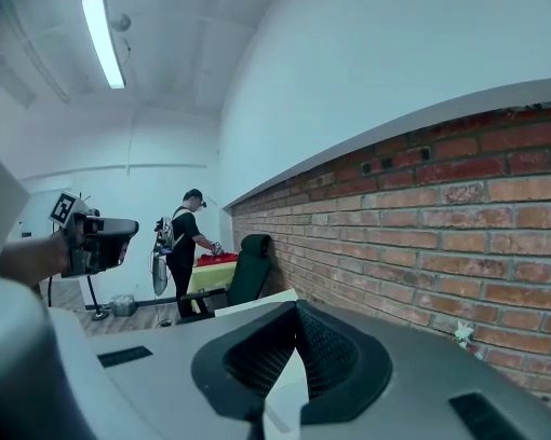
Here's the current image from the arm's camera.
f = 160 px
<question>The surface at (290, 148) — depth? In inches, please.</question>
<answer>roughly 26.2 in</answer>
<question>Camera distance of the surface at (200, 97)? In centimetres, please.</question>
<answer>roughly 222.6 cm</answer>
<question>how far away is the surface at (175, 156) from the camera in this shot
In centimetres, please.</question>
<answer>roughly 235.5 cm</answer>
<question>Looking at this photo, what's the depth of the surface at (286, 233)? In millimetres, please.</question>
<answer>roughly 1020 mm</answer>
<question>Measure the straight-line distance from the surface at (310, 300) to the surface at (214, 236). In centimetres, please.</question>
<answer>roughly 210.4 cm</answer>
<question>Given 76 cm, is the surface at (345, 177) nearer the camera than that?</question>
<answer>yes</answer>
